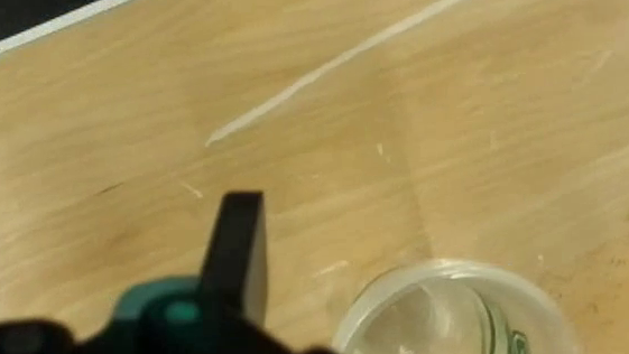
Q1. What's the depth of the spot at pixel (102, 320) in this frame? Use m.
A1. 0.394

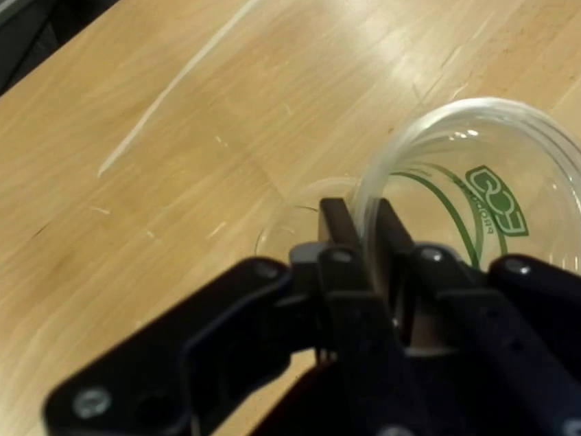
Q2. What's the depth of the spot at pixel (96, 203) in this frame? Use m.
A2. 0.321

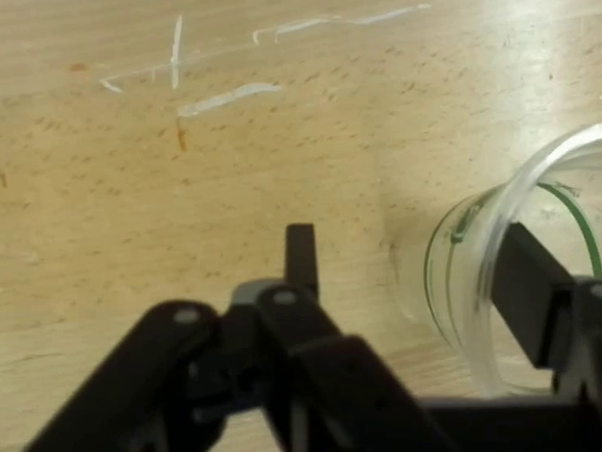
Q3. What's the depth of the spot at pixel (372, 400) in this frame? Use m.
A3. 0.083

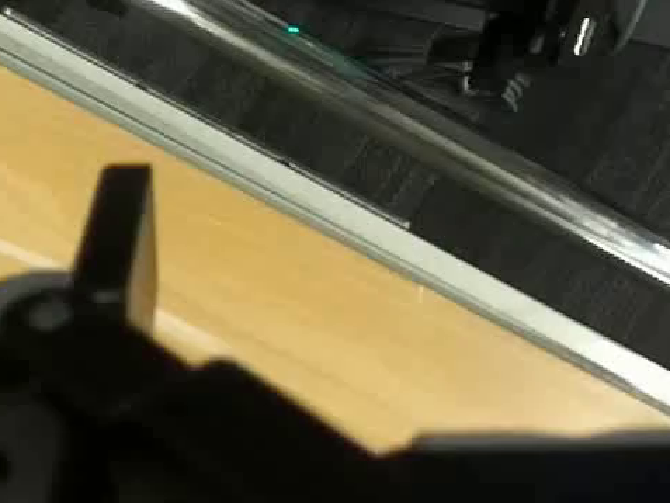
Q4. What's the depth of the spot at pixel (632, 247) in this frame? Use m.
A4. 0.415

